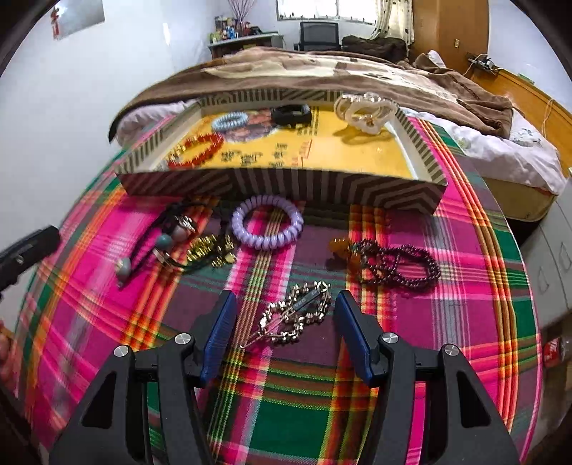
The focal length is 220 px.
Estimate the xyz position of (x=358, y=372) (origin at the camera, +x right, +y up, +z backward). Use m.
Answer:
(0.030, -0.054, -0.075)

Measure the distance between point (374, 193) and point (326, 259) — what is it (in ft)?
0.212

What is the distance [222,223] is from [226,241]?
0.015 metres

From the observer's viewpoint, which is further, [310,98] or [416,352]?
[310,98]

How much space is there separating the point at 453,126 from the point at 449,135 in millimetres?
302

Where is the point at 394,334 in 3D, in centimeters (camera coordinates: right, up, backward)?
(4.5, -3.9, -7.7)

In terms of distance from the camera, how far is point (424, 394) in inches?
3.30

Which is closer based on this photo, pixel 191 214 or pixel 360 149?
pixel 191 214

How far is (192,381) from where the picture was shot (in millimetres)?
62

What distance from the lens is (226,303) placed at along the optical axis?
10.7cm

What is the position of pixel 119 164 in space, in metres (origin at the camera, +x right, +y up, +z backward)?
(-0.273, 0.126, -0.272)

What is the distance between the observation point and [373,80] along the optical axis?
0.650 metres

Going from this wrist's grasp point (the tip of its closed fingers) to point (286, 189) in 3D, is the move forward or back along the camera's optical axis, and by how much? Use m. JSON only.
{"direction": "forward", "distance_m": 0.042}

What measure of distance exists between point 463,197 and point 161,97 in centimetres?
82.3

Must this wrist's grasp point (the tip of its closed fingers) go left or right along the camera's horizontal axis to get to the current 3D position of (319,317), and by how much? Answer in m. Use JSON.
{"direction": "right", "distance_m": 0.019}

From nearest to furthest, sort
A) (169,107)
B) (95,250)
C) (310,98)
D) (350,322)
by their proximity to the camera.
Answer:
(350,322) < (95,250) < (310,98) < (169,107)

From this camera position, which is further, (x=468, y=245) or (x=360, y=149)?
(x=360, y=149)

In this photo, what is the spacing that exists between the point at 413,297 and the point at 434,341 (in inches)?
1.34

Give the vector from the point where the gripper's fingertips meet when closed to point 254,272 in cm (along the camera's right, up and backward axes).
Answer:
(-2.1, 1.5, -1.4)

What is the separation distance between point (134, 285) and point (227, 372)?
100 mm

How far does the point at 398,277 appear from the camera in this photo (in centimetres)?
12.8

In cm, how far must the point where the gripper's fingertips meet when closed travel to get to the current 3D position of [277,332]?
2.0

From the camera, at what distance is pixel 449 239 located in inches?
5.79

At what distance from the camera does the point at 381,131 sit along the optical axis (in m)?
0.252

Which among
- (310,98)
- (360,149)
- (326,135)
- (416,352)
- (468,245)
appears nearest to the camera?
(416,352)

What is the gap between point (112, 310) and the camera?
0.415 feet

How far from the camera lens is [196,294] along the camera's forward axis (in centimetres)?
13.5
